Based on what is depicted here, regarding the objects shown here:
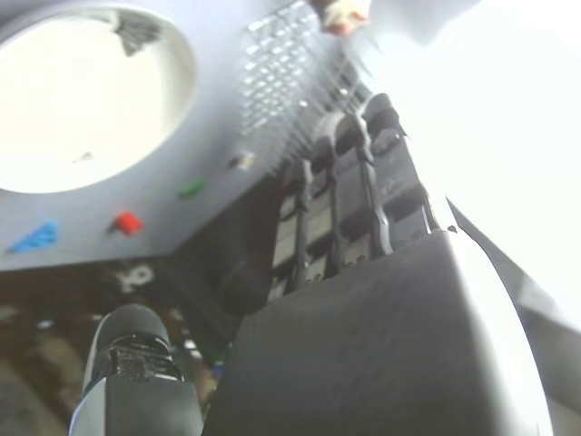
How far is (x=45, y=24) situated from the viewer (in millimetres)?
177

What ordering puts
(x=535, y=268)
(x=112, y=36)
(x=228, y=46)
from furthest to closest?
(x=535, y=268) > (x=228, y=46) > (x=112, y=36)

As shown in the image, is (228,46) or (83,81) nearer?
(83,81)

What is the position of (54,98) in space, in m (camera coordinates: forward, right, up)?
(0.223, -0.195, 0.102)

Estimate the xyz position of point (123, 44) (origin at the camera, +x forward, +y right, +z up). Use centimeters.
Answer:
(22.8, -14.5, 14.6)

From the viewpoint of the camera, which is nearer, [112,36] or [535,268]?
[112,36]

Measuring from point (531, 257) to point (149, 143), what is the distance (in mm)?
654

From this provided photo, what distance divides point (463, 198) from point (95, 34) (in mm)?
573

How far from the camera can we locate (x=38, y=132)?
0.777 feet

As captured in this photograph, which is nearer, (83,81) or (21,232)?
(83,81)

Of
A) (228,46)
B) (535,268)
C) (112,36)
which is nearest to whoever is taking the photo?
(112,36)

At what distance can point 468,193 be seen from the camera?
1.817 ft

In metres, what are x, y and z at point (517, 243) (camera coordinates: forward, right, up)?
(0.559, 0.390, -0.022)

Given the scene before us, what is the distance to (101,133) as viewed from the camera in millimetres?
292

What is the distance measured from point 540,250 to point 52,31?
712mm

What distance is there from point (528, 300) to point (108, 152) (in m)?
0.842

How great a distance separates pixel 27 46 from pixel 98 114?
0.295 ft

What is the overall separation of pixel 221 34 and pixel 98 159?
6.94 inches

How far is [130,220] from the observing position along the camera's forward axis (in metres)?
0.482

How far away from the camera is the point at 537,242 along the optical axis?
543 millimetres

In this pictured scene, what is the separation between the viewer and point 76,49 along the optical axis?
0.205m

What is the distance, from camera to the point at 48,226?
13.82 inches

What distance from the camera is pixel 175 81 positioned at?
0.282 meters
